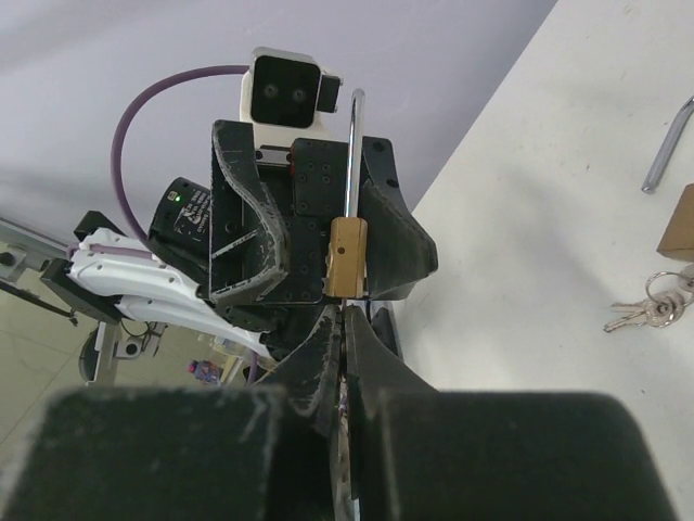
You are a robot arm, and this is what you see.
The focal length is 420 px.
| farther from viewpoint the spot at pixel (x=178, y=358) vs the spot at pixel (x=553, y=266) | spot at pixel (x=178, y=358) |
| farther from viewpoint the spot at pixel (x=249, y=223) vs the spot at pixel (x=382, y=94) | spot at pixel (x=382, y=94) |
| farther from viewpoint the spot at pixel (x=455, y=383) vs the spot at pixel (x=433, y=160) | spot at pixel (x=433, y=160) |
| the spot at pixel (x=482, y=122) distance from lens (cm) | 59.1 |
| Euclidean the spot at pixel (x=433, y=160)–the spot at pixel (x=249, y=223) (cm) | 56.9 |
